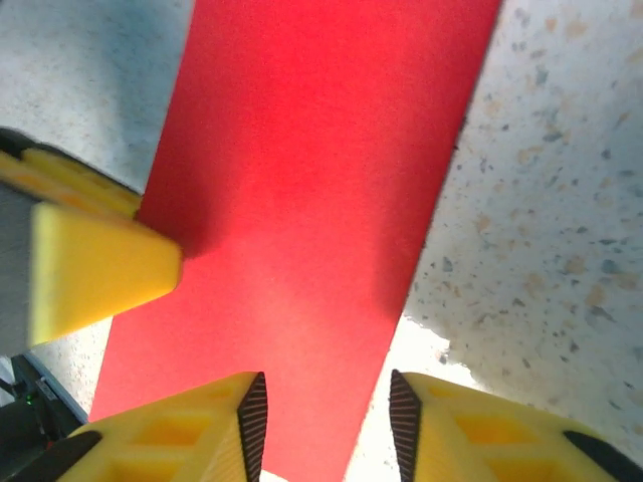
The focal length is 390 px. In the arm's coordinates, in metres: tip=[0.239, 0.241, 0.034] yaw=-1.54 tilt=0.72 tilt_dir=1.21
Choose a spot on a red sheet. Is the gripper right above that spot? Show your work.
Red sheet: pixel (315, 114)
Going straight down, the gripper lands at: (385, 351)
Offset right in the image ≈ -0.019 m
Offset up in the image ≈ 0.066 m
Image right, in the arm's axes = (cos(yaw), sin(yaw)) = (cos(-1.54), sin(-1.54)) = (0.031, -1.000)
Image up, in the arm's axes = (-sin(yaw), cos(yaw)) = (1.000, 0.031)
Move = offset right × image right + offset up × image up = -0.019 × (0.031, -1.000) + 0.066 × (1.000, 0.031) = (0.065, 0.021) m
New position = tip + move = (0.239, 0.241) + (0.065, 0.021) = (0.304, 0.262) m
Distance to move = √(0.065² + 0.021²) = 0.068 m
Lined up (within 0.02 m)? 0.068 ≥ 0.02, so no
